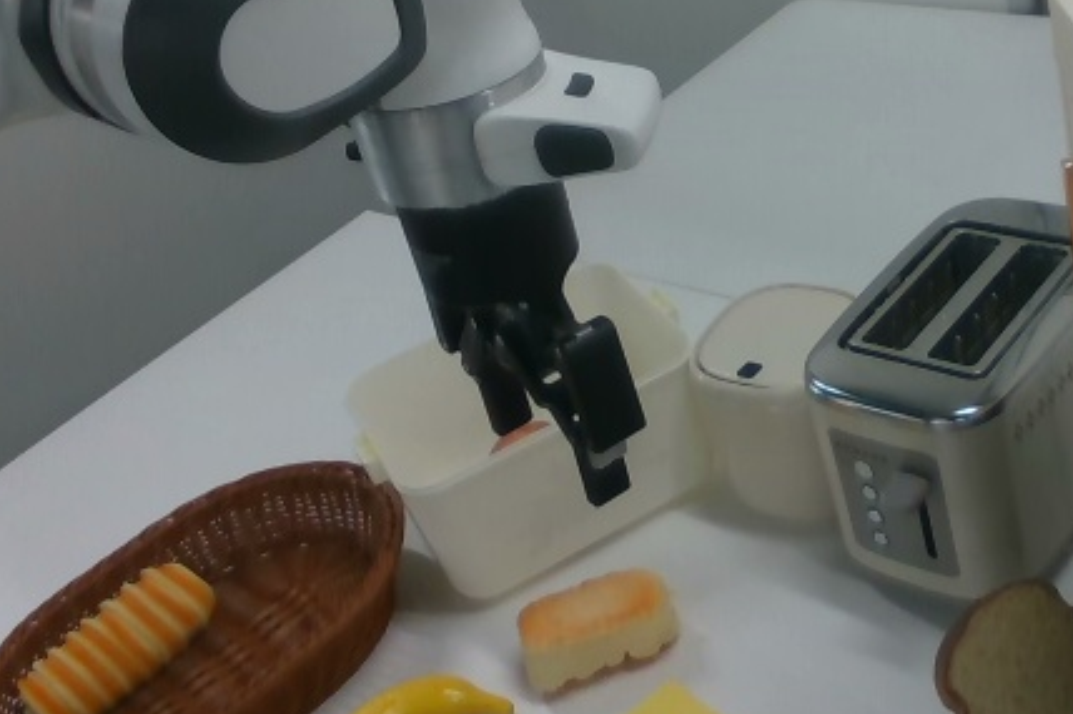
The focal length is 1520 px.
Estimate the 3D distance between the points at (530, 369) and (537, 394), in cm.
1.2
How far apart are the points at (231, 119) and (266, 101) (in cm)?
1.4
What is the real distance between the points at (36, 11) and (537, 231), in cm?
21.6
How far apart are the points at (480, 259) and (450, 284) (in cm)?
2.2
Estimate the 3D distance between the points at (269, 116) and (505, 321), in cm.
18.4
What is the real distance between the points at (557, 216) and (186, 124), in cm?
18.0
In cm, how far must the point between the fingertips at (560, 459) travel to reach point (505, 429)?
4.4
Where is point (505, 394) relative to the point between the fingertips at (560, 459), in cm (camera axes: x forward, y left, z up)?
2.0, 3.1, 3.1
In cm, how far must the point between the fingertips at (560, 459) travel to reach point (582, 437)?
7.3
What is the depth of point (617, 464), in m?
0.716
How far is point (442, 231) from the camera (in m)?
0.658
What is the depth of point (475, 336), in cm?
72.3
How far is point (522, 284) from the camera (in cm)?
67.4
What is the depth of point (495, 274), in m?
0.667
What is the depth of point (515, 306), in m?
0.687
